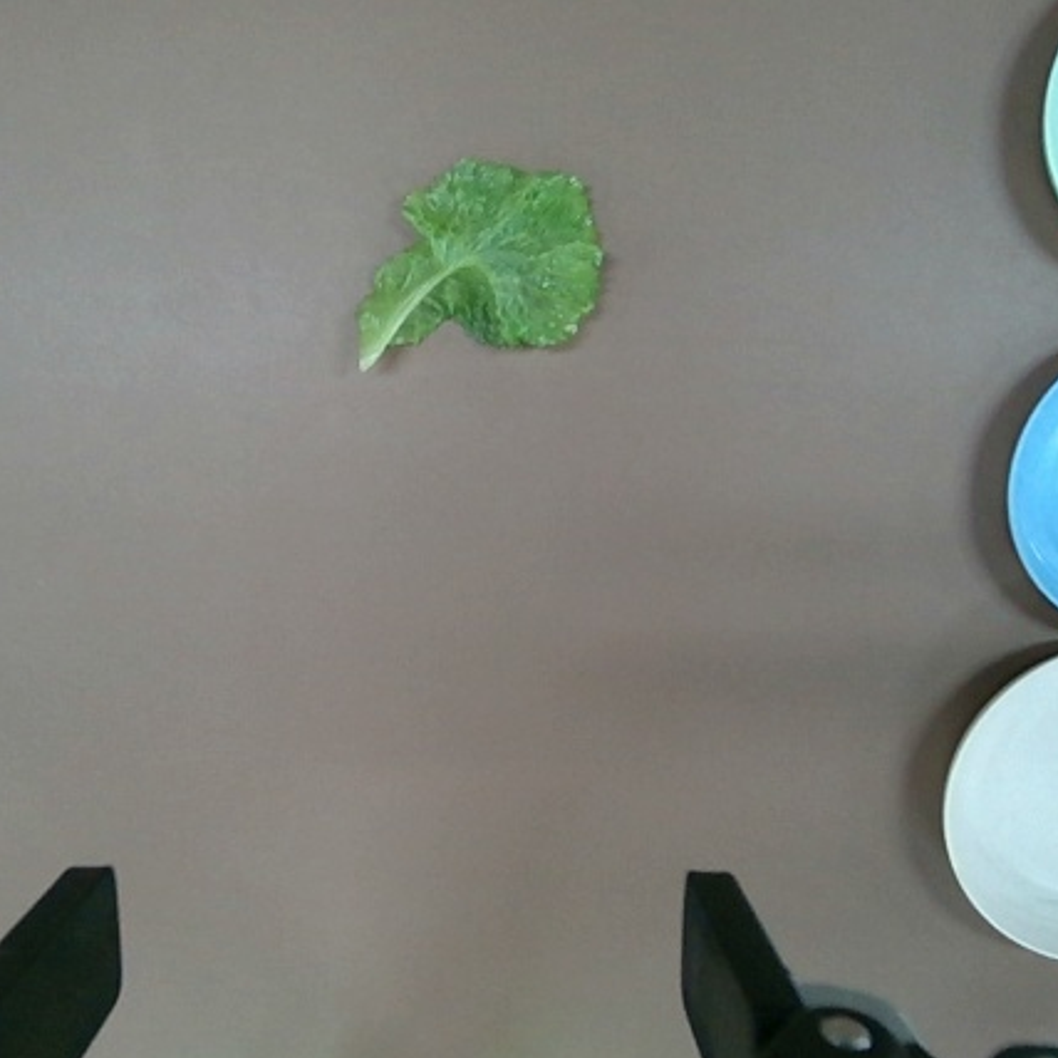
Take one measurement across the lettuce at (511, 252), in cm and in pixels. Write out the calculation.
Physical span ≈ 13.6 cm
Endpoints: (381, 268), (597, 242)
Span in the image = sqrt((597 - 381)^2 + (268 - 242)^2) = 218 px
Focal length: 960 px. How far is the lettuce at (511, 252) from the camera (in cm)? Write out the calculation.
Depth = focal length * physical span / span in the image = 960 * 13.6 / 218 = 59.9 cm
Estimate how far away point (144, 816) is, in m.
0.68
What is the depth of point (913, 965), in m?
0.67
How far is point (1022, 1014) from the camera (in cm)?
67.2
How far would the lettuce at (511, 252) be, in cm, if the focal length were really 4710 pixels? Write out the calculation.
Depth = focal length * physical span / span in the image = 4710 * 13.6 / 218 = 293.8 cm
